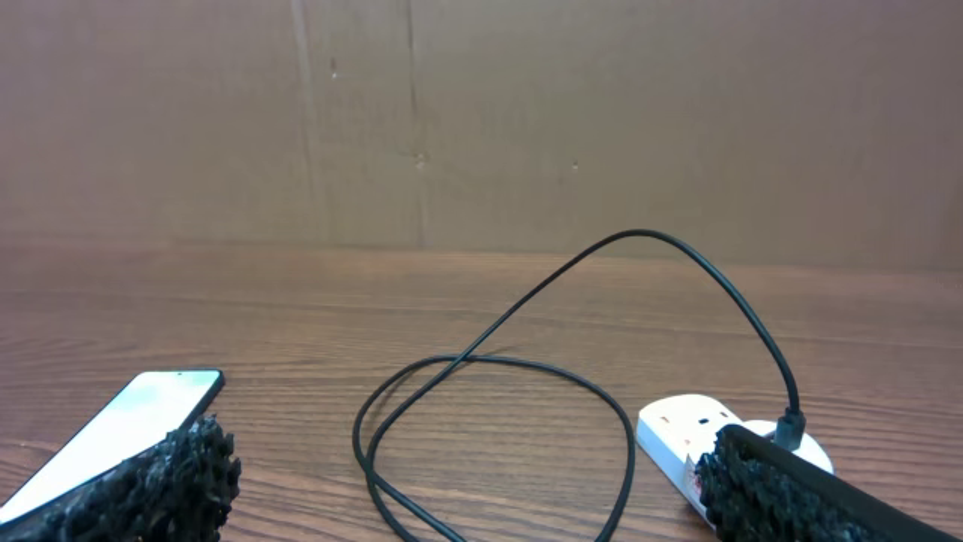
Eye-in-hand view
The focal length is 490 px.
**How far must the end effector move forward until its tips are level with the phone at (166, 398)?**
0.228 meters.

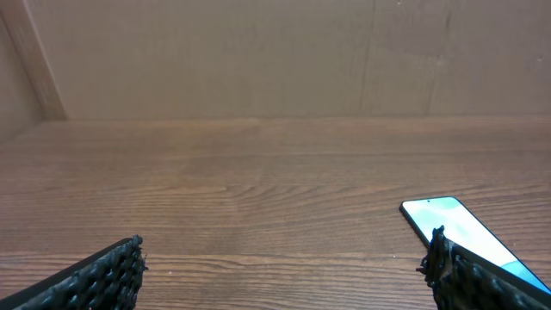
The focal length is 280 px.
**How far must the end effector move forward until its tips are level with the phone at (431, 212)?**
0.200 meters.

